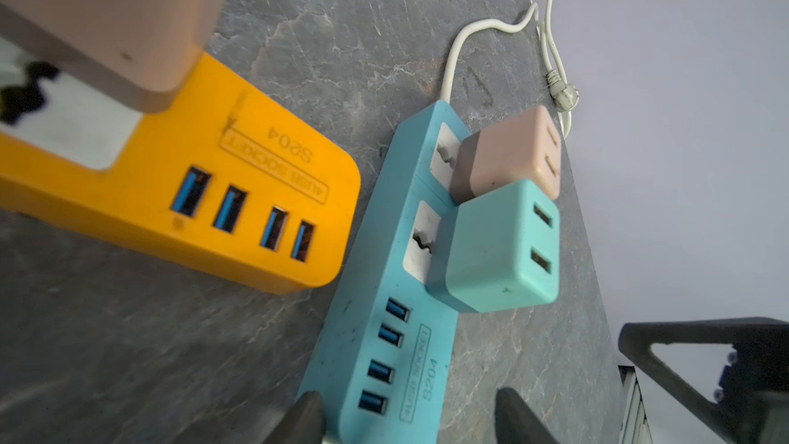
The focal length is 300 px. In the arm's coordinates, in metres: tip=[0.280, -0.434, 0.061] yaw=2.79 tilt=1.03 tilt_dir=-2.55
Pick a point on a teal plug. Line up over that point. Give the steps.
Teal plug: pixel (494, 259)
Where the gripper would land: (374, 404)
Error right in the picture ≈ 0.020 m
Error up in the picture ≈ 0.044 m
Picture right, in the arm's axes = (cos(yaw), sin(yaw)) = (cos(2.79), sin(2.79)) = (-0.939, 0.344)
Picture up, in the arm's axes = (-sin(yaw), cos(yaw)) = (-0.344, -0.939)
Move = error right × picture right + error up × picture up = 0.020 × (-0.939, 0.344) + 0.044 × (-0.344, -0.939) = (-0.034, -0.034) m
Goal = tip + move = (0.280, -0.434) + (-0.034, -0.034) = (0.246, -0.468) m
Distance to move = √((-0.034)² + (-0.034)²) = 0.048 m
Lined up before the move (within 0.02 m)? 0.048 ≥ 0.02, so no
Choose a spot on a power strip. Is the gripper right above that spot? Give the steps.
Power strip: pixel (382, 355)
Where the gripper would land: (374, 404)
Error right in the picture ≈ 0.003 m
Error up in the picture ≈ 0.015 m
Picture right, in the arm's axes = (cos(yaw), sin(yaw)) = (cos(2.79), sin(2.79)) = (-0.939, 0.344)
Picture up, in the arm's axes = (-sin(yaw), cos(yaw)) = (-0.344, -0.939)
Move = error right × picture right + error up × picture up = 0.003 × (-0.939, 0.344) + 0.015 × (-0.344, -0.939) = (-0.008, -0.013) m
Goal = tip + move = (0.280, -0.434) + (-0.008, -0.013) = (0.272, -0.447) m
Distance to move = √((-0.008)² + (-0.013)²) = 0.015 m
Lined up (within 0.02 m)? 0.015 < 0.02, so yes
